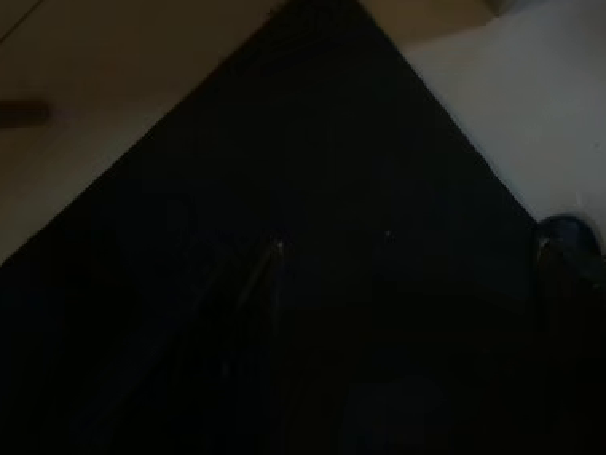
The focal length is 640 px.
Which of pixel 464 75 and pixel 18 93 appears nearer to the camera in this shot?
pixel 464 75

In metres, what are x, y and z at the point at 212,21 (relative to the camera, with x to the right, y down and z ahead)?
(-0.090, -0.208, 0.652)

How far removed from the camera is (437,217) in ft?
2.055

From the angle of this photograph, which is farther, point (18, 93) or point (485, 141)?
point (18, 93)

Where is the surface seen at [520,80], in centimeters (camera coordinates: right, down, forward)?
(20.8, -14.0, 58.7)

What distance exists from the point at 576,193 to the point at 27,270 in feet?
2.030

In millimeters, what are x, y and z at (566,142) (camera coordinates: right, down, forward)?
(254, -81, 588)

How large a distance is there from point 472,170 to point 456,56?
0.110m

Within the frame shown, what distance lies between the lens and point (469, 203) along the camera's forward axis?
2.018ft

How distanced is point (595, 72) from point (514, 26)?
88 millimetres

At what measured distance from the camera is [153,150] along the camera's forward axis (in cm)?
70.0

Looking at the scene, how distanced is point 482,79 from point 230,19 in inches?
10.17

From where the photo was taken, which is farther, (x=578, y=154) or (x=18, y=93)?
(x=18, y=93)

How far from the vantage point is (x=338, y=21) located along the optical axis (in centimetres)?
61.5

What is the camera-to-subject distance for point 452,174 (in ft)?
2.011

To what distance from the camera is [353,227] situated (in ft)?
2.140

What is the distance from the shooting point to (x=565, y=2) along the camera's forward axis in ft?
1.842

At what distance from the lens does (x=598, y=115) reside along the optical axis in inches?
22.65

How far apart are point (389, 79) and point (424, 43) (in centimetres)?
4.8

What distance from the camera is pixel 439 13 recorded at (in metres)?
0.591

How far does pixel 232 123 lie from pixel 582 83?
1.146ft
